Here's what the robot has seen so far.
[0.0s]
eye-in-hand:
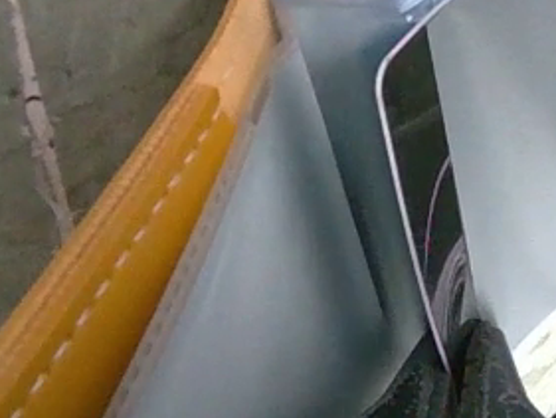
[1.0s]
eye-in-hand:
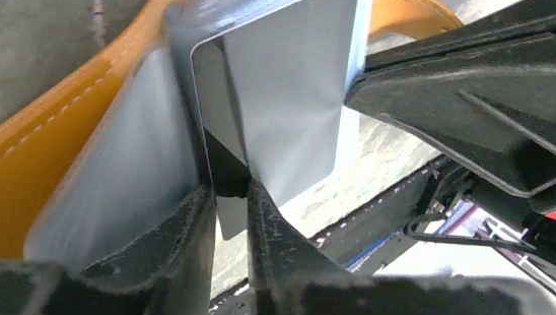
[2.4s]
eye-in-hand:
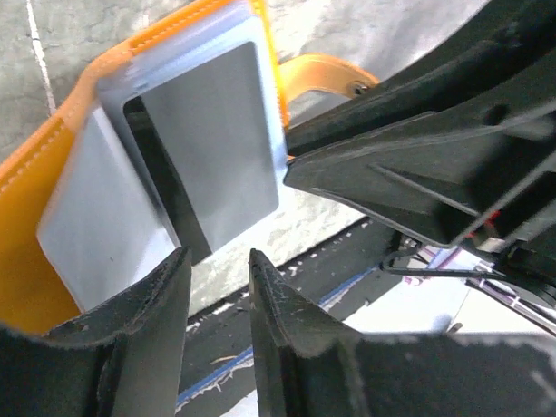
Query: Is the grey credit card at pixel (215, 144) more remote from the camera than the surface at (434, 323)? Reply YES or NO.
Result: NO
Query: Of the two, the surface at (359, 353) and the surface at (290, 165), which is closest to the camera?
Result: The surface at (359, 353)
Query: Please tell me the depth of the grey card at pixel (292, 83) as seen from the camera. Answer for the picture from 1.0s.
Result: Approximately 13.4 centimetres
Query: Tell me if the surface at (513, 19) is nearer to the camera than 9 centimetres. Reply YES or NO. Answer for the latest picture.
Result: NO
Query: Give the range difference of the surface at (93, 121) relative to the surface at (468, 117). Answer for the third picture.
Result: Approximately -3.3 centimetres
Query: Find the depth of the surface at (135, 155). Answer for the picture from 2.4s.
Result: Approximately 12.9 centimetres
